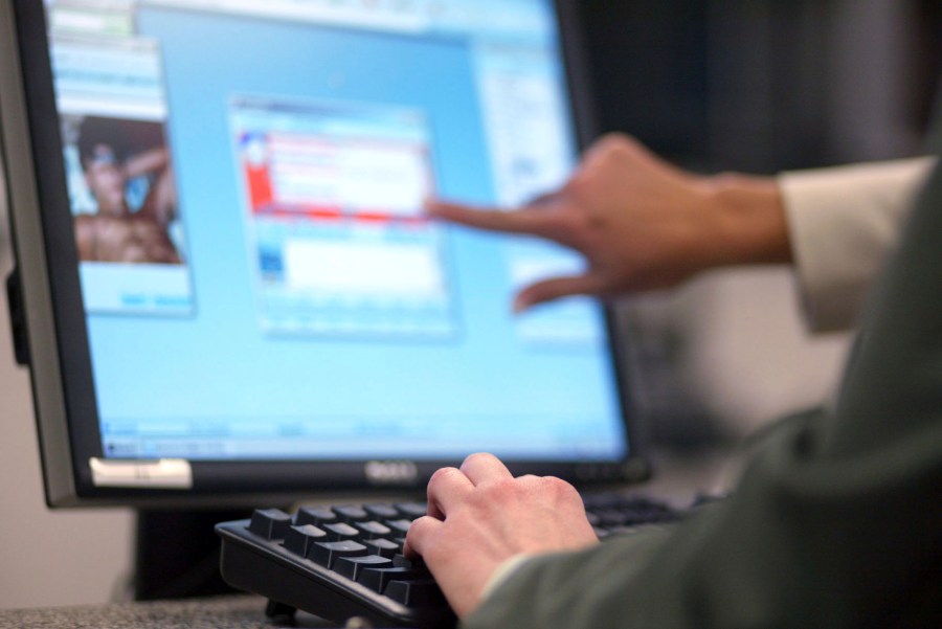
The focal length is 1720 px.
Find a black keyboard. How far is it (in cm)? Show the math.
Location: (366, 560)
Edges: (222, 573), (677, 516)
Size in pixels = sqrt((677 - 222)^2 + (573 - 516)^2) = 459 px
Physical size: about 25.0 cm
Depth = focal length * physical size / size in pixels = 1720 * 25.0 / 459 = 93.7 cm
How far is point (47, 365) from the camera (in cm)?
103.3
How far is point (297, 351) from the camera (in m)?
1.145
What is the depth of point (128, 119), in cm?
110.6
